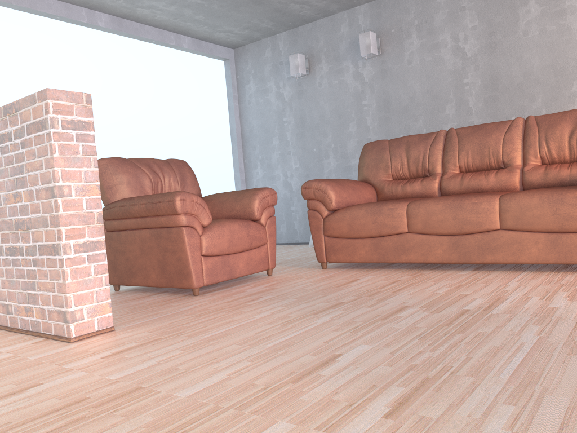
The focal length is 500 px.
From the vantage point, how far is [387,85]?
16.6ft

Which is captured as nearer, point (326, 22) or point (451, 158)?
point (451, 158)

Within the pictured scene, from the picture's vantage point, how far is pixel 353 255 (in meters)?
3.44

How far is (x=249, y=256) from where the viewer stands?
10.9 ft

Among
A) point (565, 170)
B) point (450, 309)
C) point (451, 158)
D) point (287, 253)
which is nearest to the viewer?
point (450, 309)

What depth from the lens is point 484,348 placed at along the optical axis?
5.12ft

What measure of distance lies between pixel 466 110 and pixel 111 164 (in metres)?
3.16

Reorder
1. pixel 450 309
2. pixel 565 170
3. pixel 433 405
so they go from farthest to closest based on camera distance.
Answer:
pixel 565 170 > pixel 450 309 > pixel 433 405

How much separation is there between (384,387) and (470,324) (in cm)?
67

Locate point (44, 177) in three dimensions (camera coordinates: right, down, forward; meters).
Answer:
(-1.03, -0.16, 2.11)

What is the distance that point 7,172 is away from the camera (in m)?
2.31

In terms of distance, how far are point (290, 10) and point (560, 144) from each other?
3.06 metres

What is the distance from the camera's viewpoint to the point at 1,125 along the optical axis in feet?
7.58

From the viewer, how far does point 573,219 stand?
8.54 ft

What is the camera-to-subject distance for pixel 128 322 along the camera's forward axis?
94.0 inches

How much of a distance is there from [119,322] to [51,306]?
34cm

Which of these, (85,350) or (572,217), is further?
(572,217)

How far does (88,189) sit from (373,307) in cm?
136

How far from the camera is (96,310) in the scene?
2.17 metres

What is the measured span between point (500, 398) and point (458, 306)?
38.2 inches

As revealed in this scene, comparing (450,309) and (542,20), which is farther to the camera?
(542,20)

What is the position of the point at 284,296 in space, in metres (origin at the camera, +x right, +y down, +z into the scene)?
(-0.02, 0.43, 2.69)

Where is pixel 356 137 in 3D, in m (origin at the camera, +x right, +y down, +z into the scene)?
(0.73, -0.84, 5.31)
